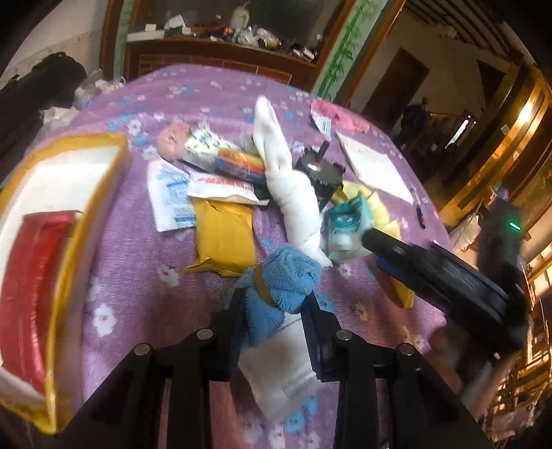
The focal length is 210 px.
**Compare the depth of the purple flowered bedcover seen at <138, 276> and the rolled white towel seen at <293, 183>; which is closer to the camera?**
The purple flowered bedcover

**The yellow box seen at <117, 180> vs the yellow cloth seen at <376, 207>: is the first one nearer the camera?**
Yep

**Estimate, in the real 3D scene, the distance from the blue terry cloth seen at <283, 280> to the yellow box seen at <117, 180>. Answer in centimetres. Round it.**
Roughly 21 centimetres

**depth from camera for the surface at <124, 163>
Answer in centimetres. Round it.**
Roughly 19 centimetres

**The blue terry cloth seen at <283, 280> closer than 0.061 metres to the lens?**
Nope

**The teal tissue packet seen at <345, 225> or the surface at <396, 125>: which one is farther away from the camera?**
The surface at <396, 125>

